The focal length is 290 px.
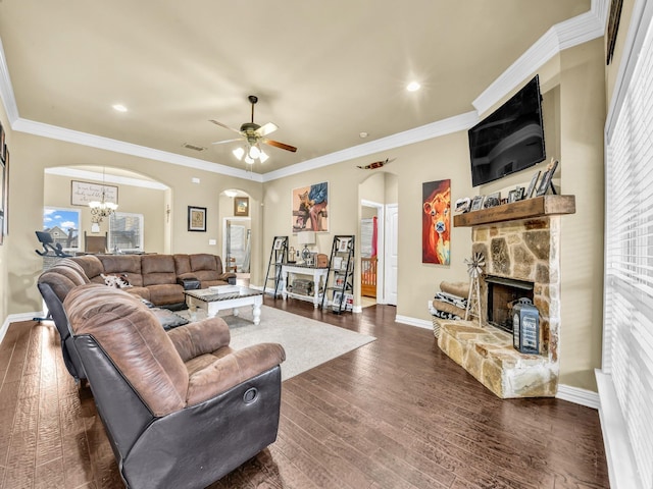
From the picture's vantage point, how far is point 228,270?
384 inches

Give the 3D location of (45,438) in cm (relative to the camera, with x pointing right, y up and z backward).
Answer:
(-178, -123, -180)

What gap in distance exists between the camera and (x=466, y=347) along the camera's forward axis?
2.76m

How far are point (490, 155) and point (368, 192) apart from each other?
2632mm

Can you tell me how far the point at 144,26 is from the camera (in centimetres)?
236

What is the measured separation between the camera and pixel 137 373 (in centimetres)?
111

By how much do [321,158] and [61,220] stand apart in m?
6.85

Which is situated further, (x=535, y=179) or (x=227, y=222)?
(x=227, y=222)

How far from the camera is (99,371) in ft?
3.54

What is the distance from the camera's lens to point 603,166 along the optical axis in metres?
2.15

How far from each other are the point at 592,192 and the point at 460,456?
84.1 inches

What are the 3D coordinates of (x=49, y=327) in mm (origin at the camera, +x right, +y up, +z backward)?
(-3906, -1173, -4020)

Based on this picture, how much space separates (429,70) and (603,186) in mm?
1853

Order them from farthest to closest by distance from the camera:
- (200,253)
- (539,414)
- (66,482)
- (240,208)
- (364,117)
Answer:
(240,208) > (200,253) > (364,117) > (539,414) > (66,482)

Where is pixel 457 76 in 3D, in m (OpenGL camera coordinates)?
(1.38, 1.76, -2.99)

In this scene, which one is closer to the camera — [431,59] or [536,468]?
[536,468]

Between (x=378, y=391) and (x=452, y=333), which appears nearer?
(x=378, y=391)

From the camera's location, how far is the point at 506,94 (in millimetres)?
3070

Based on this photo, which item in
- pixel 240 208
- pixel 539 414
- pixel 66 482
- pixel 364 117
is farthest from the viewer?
pixel 240 208

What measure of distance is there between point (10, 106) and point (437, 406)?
6.00m

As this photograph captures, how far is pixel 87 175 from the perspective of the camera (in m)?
7.43

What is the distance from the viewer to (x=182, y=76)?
9.95 feet

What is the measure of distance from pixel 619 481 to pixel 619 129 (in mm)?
1879
